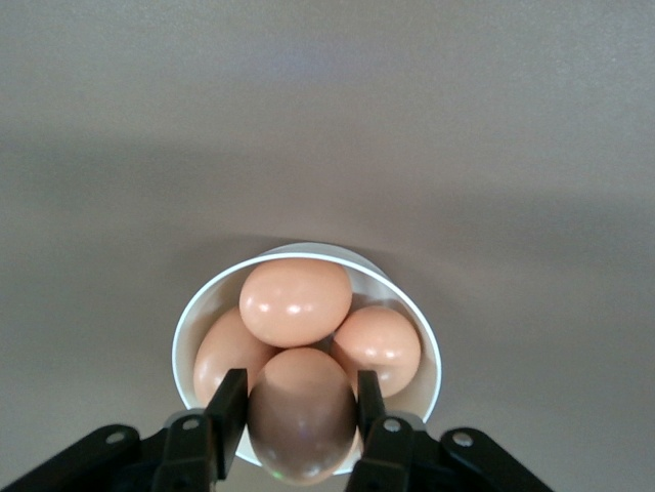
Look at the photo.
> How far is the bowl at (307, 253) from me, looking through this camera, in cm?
16.9cm
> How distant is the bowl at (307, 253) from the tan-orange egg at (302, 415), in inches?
2.5in
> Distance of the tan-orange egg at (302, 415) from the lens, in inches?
5.7in
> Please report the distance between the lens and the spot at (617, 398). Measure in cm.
22.0cm
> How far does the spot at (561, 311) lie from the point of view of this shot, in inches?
8.0in
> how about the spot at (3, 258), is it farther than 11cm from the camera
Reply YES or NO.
YES
